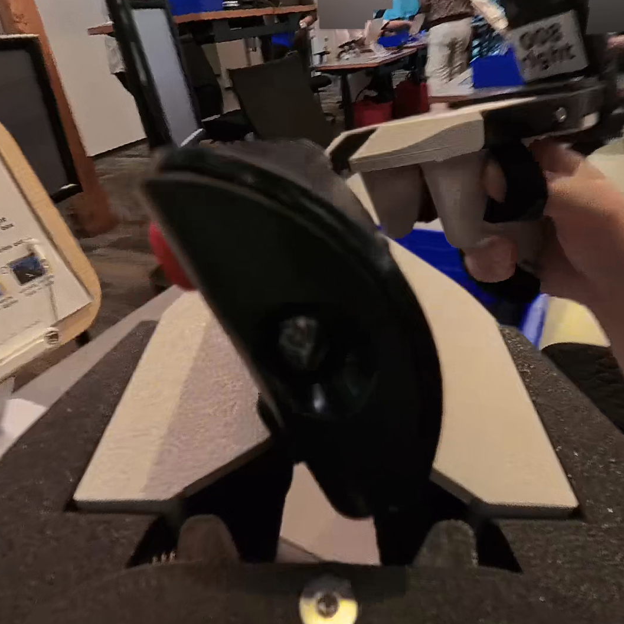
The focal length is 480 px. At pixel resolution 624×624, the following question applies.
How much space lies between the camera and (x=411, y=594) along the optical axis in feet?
0.174

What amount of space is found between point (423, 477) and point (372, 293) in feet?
0.098

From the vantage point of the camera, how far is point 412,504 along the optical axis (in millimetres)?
72

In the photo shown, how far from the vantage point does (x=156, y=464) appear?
7.0 cm

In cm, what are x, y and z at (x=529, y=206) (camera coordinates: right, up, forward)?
(9.7, 4.7, 20.2)

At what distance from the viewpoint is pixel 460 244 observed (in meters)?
0.209

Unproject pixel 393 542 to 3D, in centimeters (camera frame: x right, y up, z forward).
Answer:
(1.5, -4.1, 8.8)

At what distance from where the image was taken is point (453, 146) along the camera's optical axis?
0.183 meters

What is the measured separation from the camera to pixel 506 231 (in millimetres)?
236

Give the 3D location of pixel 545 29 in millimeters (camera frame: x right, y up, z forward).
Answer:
(124, 150, 232)

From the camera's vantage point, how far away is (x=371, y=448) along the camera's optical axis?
6.7 centimetres

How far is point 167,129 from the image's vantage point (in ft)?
3.140

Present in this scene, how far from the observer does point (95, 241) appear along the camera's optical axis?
10.075 feet

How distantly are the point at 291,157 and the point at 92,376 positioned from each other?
0.173 ft
